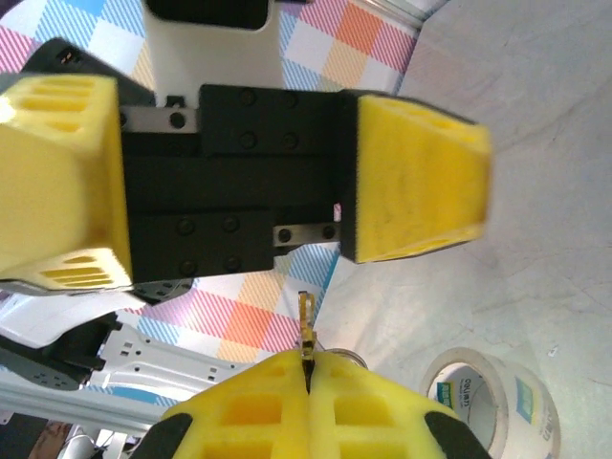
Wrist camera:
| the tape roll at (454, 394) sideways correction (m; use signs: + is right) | 0.138 |
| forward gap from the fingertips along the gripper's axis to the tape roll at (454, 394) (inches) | 6.8 |
